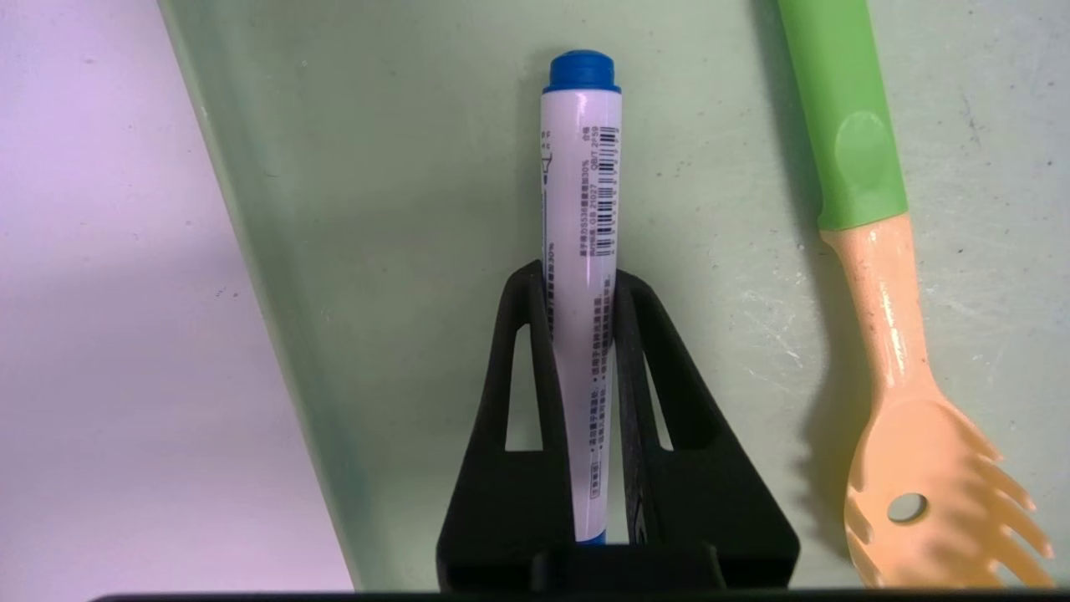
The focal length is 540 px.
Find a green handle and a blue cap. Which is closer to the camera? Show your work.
Green handle: pixel (826, 23), depth ~ 9.4 cm
Blue cap: pixel (581, 69), depth ~ 11.7 cm
Depths: 9.4 < 11.7
Closer to the camera: green handle
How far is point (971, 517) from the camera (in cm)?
12.2
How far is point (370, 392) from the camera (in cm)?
13.4
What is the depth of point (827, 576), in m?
0.14
